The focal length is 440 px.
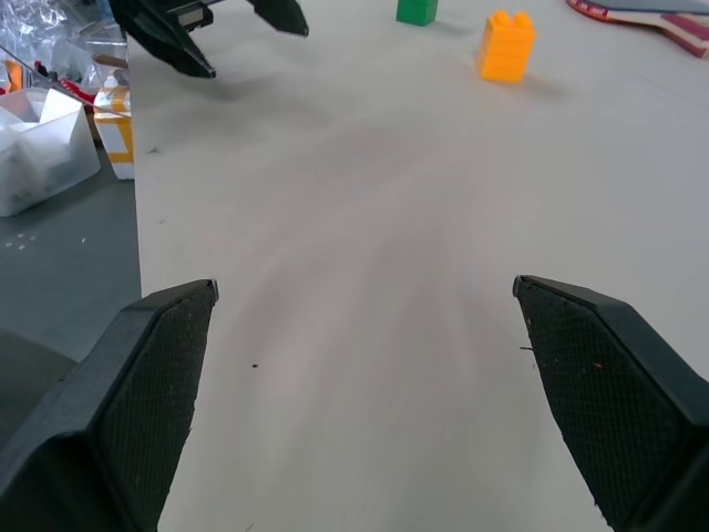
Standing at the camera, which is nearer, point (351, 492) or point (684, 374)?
point (684, 374)

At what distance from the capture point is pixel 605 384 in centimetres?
7.0

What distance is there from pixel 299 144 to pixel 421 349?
14.9 cm

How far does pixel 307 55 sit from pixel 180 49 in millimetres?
114

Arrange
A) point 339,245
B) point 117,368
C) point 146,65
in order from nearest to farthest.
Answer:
1. point 117,368
2. point 339,245
3. point 146,65

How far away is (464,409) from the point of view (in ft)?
0.441

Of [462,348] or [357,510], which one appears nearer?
[357,510]

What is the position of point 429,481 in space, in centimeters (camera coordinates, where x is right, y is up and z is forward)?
(2.1, -5.9, 11.8)

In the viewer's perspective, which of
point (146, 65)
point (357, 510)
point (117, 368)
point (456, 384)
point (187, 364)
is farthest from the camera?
point (146, 65)

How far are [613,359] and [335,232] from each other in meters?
0.141

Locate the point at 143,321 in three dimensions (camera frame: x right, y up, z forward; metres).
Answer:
(-0.034, -0.010, 0.072)

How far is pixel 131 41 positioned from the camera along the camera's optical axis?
348mm

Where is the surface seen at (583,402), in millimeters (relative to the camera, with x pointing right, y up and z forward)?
(40, -24, 76)

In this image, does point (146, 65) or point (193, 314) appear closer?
point (193, 314)

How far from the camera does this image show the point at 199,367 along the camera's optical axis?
0.302 ft

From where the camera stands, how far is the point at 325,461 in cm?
12.4

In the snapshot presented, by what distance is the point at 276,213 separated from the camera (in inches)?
8.10

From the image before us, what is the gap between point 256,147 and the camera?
0.247 m

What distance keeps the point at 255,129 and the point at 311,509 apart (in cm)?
21.3

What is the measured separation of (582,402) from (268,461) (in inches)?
3.32

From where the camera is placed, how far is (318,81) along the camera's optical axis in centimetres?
31.6

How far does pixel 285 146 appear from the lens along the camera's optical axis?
0.249 meters

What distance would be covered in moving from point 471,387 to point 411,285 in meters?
0.049
